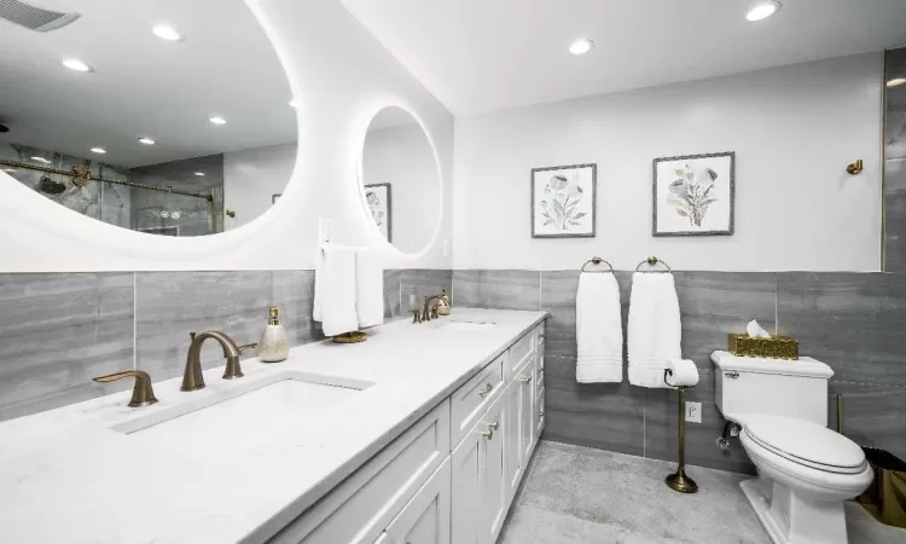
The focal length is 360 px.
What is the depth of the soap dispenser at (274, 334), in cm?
110.2
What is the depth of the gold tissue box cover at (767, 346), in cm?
196.2
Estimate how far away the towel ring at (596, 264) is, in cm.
239.1
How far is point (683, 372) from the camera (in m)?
1.93
